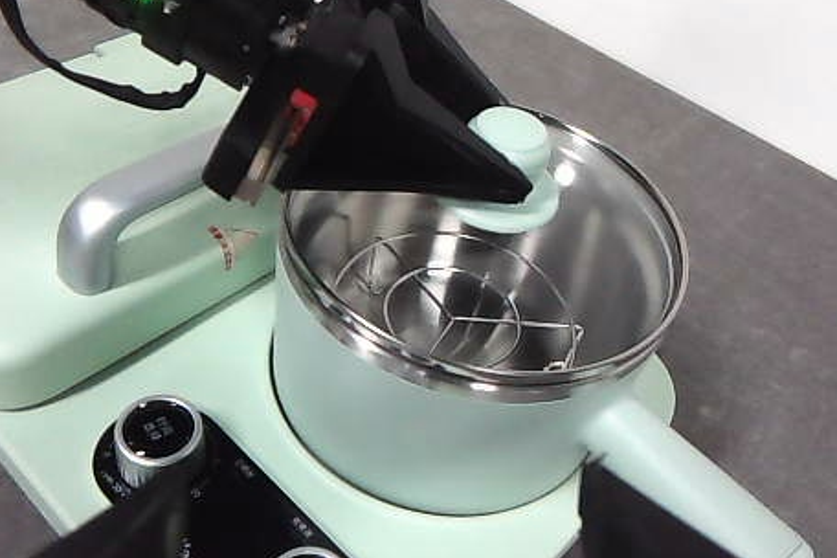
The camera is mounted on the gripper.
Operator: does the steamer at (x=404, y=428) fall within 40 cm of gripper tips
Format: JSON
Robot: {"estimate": true}
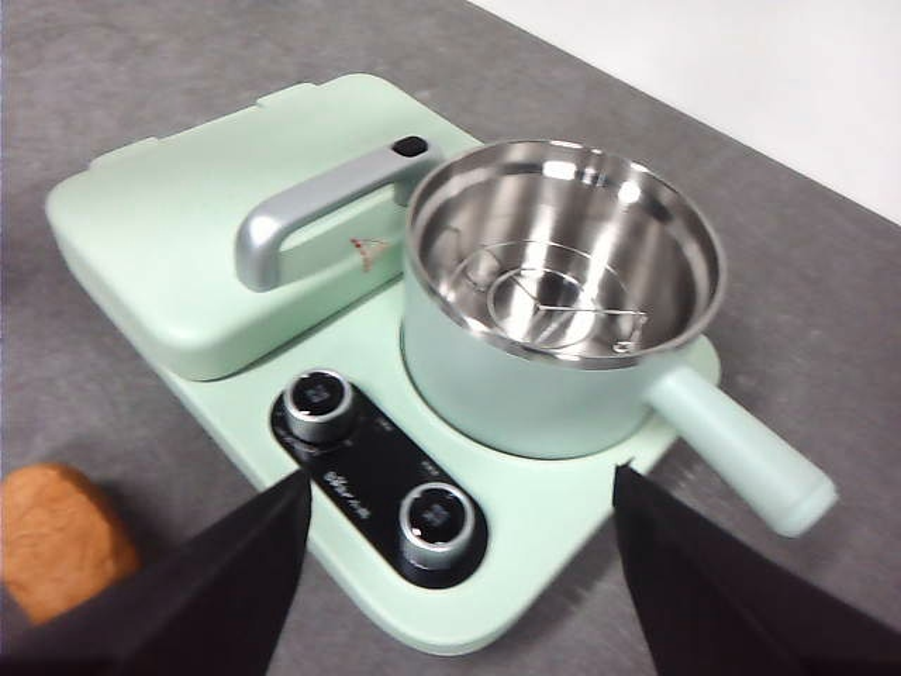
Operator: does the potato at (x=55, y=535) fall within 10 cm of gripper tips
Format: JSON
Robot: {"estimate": false}
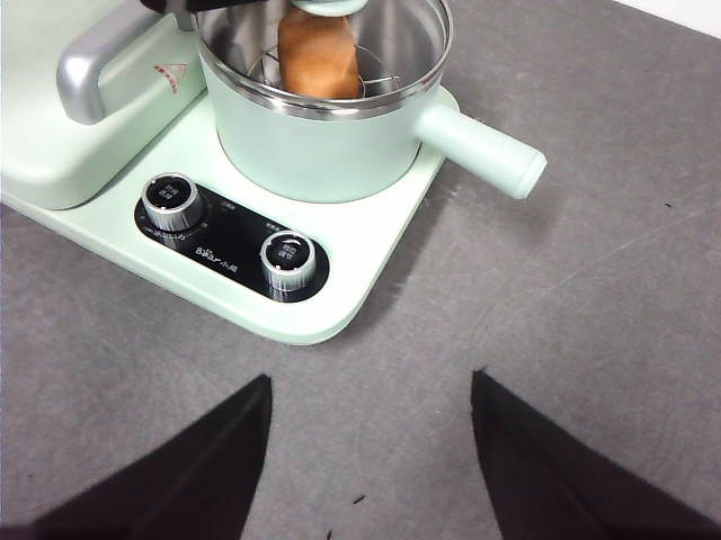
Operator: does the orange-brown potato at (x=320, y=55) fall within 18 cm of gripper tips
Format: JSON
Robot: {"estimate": false}
